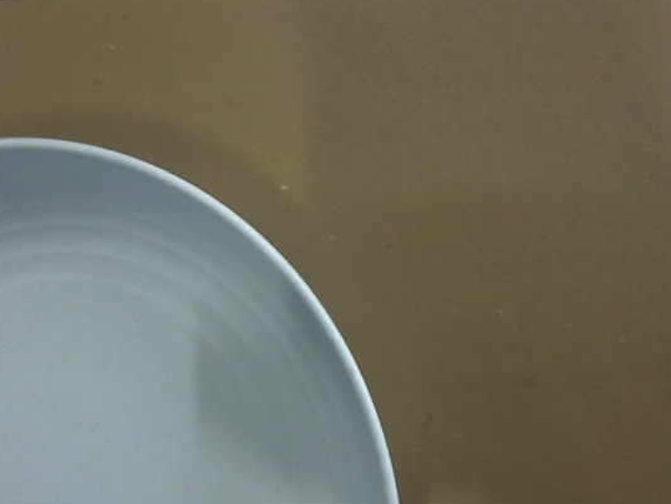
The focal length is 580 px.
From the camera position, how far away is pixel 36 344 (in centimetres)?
19.6

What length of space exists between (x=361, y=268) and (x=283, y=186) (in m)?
0.040

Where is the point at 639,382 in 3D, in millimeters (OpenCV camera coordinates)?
(99, 42, 186)

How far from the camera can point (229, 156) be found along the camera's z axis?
0.688ft

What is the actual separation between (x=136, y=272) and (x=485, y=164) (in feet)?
0.401

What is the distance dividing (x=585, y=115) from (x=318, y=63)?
9.4 centimetres

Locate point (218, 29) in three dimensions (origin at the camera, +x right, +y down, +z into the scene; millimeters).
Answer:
(-43, -82, 214)

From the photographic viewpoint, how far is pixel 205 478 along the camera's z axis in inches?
7.27

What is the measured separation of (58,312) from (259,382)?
0.240 ft

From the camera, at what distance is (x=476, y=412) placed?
194 mm

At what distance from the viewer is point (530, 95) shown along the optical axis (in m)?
0.196

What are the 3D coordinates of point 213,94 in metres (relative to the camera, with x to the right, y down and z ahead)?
(-0.045, -0.058, 0.213)

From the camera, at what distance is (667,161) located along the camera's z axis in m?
0.188

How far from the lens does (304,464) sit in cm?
17.6

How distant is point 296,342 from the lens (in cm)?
17.4

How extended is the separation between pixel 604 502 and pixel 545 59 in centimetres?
14.8

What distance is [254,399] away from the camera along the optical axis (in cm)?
18.2

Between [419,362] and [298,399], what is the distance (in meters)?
0.046
